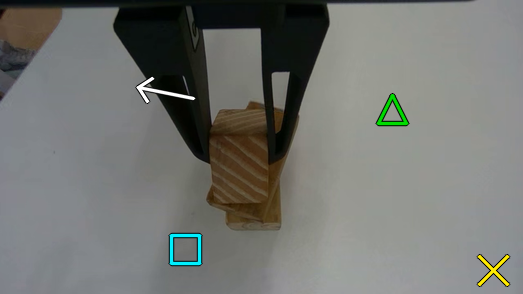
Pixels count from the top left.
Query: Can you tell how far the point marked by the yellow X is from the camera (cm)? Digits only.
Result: 14.3
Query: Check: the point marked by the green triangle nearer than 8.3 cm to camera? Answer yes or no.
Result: no
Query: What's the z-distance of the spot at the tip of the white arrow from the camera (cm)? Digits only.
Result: 20.2
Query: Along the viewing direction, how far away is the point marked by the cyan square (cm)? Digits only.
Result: 15.1
